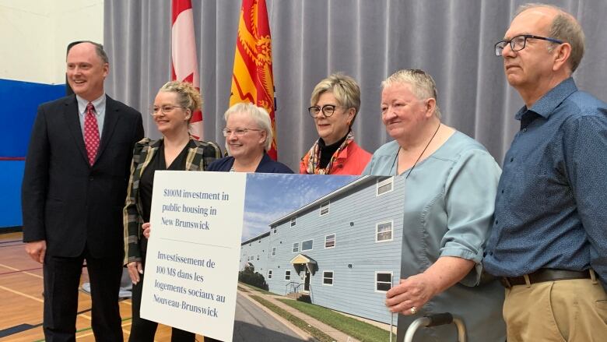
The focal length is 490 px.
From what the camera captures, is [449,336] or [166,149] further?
[166,149]

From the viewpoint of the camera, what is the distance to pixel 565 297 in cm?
128

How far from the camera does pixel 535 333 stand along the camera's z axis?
4.39 feet

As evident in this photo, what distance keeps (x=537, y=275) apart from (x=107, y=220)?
1.98m

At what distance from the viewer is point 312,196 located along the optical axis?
1.42 m

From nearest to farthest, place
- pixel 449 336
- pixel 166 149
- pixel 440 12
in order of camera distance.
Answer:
1. pixel 449 336
2. pixel 166 149
3. pixel 440 12

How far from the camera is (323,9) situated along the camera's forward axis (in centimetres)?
370

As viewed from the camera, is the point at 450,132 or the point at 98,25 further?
the point at 98,25

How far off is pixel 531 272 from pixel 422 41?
86.1 inches

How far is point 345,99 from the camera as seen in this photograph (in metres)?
2.37

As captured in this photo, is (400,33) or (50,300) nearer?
(50,300)

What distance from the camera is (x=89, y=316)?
12.2 feet

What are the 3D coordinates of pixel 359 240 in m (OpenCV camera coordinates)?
(0.15, 0.19, 1.35)

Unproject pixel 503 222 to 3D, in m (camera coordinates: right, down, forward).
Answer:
(0.56, 0.14, 1.37)

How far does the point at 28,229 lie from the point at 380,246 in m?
1.92

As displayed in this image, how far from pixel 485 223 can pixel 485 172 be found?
0.15 meters

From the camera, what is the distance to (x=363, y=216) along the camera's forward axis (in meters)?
1.34

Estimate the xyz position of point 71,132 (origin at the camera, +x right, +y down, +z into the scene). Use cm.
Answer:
(-116, -19, 246)

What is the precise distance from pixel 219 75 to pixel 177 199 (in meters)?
2.67

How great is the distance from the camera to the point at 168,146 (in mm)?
2396

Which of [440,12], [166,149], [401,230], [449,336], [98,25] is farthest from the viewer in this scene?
[98,25]

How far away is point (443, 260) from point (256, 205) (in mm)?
572

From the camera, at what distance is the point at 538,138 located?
1.37 meters
